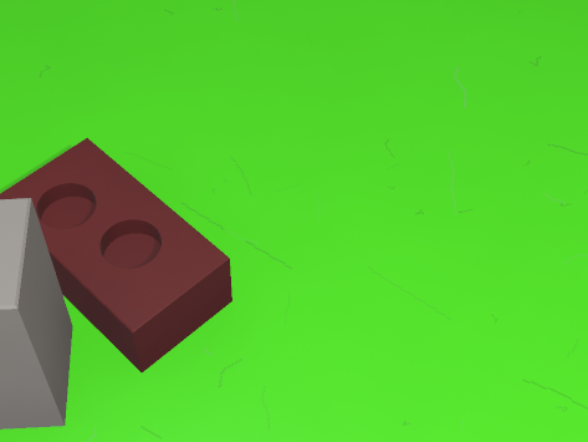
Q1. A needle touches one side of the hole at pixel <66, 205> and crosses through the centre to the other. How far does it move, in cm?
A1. 2.3

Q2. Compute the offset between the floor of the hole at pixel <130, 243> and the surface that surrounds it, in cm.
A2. 0.8

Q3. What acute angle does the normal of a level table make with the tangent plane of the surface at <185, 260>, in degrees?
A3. 90

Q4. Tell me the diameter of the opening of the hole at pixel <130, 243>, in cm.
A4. 2.3

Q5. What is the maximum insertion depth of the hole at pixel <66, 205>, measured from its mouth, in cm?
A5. 0.8

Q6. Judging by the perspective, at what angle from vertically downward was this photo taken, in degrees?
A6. 39

